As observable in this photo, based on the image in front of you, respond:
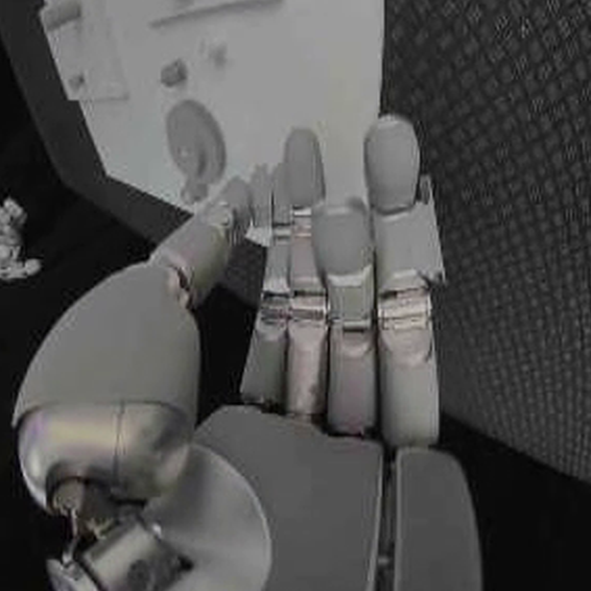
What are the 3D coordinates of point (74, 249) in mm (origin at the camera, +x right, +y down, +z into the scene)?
(-853, -121, 855)

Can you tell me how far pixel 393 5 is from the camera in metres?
0.10

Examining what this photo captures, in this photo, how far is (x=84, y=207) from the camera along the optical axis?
3.198 feet

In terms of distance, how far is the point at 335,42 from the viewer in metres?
0.12

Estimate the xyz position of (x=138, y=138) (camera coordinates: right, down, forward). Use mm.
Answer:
(-167, -135, 250)

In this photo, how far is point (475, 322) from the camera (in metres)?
0.19

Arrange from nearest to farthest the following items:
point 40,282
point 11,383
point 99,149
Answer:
point 99,149
point 11,383
point 40,282

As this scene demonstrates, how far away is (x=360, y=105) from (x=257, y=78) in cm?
6.6

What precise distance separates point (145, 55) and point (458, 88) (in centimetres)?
22.7

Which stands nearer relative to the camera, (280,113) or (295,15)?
(295,15)

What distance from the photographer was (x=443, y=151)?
134 mm

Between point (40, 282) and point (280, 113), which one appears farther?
point (40, 282)

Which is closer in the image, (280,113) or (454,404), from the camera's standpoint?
(280,113)

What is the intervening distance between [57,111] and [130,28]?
329mm

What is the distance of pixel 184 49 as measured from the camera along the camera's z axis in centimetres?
15.5

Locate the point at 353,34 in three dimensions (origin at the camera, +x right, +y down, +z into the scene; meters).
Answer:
(0.034, -0.101, 0.115)

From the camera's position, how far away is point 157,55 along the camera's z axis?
0.549 ft

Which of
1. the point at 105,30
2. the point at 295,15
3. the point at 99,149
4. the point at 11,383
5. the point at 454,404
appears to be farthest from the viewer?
the point at 11,383

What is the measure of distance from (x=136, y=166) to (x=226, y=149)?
0.17 m

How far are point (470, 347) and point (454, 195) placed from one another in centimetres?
10.6

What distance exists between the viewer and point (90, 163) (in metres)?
0.37

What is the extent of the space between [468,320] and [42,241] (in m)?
1.41

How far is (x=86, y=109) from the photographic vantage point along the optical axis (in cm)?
26.6
